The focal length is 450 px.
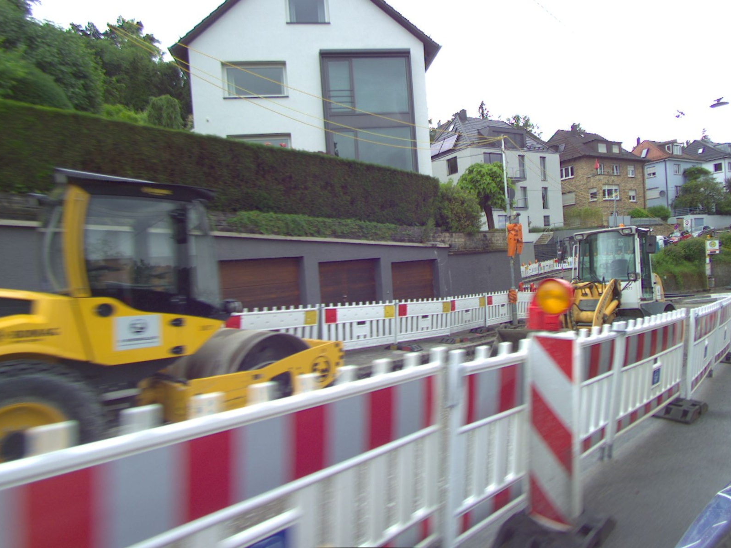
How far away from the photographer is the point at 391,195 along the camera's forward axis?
1356 centimetres

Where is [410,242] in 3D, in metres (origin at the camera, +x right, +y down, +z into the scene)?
(1.34, -0.89, 13.38)

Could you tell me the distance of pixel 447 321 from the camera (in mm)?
12064

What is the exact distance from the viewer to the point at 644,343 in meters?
8.47

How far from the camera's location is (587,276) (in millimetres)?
10016

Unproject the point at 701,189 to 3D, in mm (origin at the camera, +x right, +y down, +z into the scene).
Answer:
(43065, -10381, 57763)

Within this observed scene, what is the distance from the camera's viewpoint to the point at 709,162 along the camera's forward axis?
69.3 metres

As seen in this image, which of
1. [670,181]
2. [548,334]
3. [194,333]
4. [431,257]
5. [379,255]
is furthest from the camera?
[670,181]

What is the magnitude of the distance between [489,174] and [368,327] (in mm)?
9935

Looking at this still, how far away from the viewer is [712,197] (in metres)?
56.7

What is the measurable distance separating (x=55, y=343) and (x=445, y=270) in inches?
472

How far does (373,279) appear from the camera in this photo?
12.8 metres

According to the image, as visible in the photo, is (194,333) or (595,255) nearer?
(194,333)

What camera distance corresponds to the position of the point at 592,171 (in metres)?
51.9

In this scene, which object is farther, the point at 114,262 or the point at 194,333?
the point at 194,333

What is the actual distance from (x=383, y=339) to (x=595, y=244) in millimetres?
5532

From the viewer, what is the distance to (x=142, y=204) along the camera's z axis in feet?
17.0

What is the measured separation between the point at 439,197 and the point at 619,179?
1810 inches

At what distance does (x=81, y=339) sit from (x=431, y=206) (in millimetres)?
12239

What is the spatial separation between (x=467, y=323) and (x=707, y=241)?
32023 mm

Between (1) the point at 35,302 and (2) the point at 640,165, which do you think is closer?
(1) the point at 35,302

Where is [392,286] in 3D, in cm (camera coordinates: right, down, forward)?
(77, 34, 1294)

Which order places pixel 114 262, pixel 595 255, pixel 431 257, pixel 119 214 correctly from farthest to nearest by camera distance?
pixel 431 257
pixel 595 255
pixel 119 214
pixel 114 262
